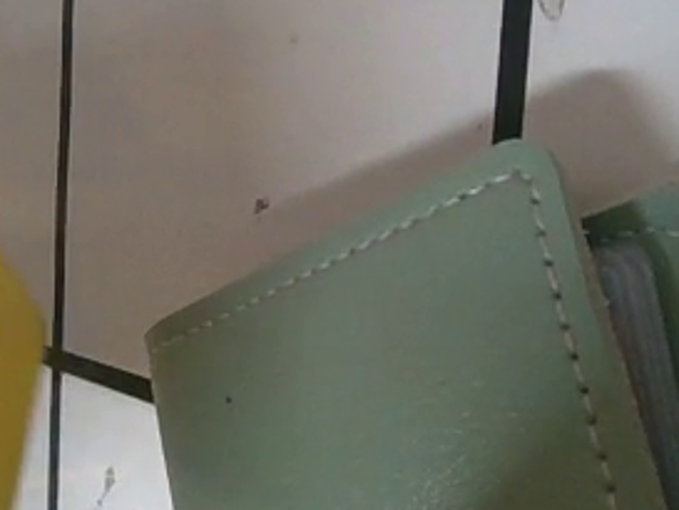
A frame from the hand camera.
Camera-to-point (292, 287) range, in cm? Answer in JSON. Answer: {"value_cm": 10.9}
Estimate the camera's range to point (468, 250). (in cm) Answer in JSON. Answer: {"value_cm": 9.2}
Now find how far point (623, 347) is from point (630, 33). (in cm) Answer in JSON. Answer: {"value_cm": 3.1}
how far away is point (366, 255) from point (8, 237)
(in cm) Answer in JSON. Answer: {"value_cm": 11.8}
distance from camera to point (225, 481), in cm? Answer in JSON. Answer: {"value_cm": 11.9}
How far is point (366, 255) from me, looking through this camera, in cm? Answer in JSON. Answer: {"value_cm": 10.1}
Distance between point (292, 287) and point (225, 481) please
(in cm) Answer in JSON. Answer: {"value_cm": 2.7}
